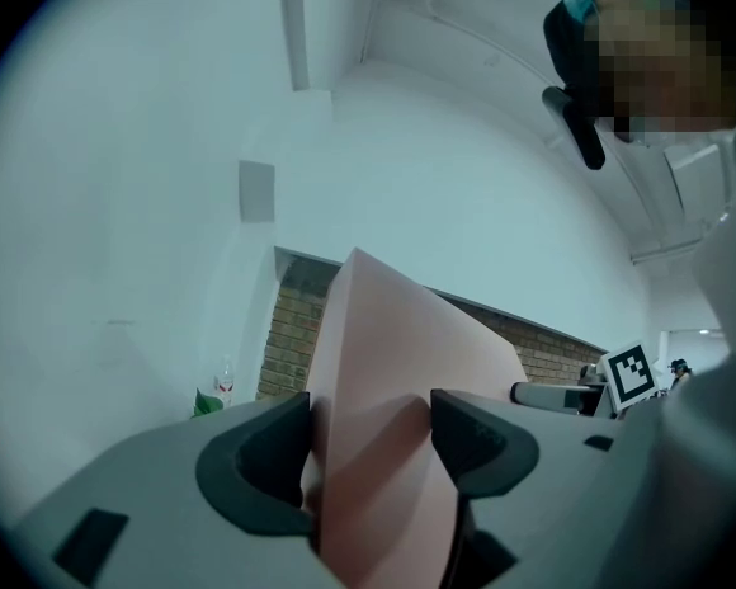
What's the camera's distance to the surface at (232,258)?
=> 25.2 inches
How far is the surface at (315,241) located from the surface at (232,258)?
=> 12.8 inches
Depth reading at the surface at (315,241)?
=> 29.4 inches
